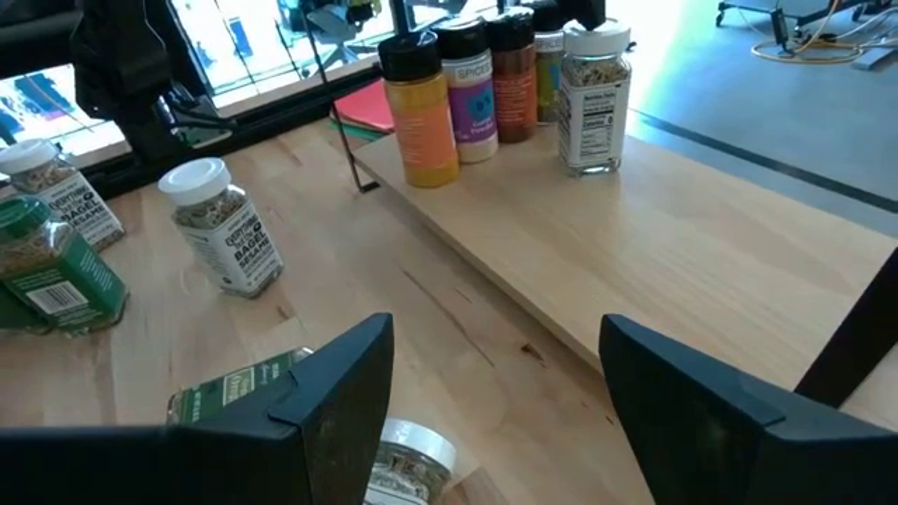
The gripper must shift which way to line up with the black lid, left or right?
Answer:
left
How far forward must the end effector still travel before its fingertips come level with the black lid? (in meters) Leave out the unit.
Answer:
0.243
